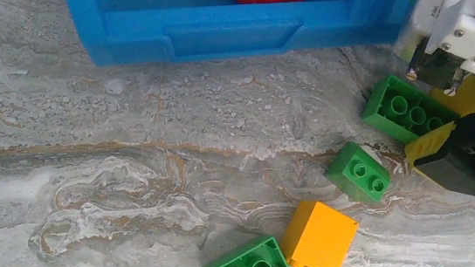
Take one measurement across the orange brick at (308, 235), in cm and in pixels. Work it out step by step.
Actual size ≈ 4.2 cm
Edge pixels: (287, 225), (346, 253)
Apparent size = sqrt((346 - 287)^2 + (253 - 225)^2) = 65 px
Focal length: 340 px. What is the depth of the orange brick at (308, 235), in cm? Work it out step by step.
Distance from the camera = focal length * actual size / apparent size = 340 * 4.2 / 65 = 22.0 cm
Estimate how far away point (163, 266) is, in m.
0.216
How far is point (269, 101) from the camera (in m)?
0.237
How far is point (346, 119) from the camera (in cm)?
25.0
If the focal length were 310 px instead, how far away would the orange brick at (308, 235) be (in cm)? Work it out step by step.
Distance from the camera = focal length * actual size / apparent size = 310 * 4.2 / 65 = 20.0 cm
